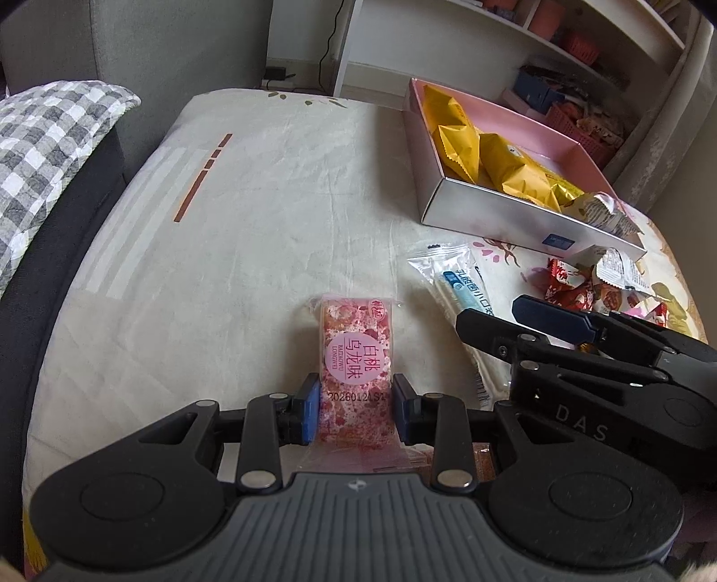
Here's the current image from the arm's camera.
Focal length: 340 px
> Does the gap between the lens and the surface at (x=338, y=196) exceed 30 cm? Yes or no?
No.
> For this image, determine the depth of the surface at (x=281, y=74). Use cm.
88.2 cm.
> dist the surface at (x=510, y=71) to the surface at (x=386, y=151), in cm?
108.9 cm.
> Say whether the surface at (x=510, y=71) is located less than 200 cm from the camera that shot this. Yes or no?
Yes.
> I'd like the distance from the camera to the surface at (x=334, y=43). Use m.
0.782 m.
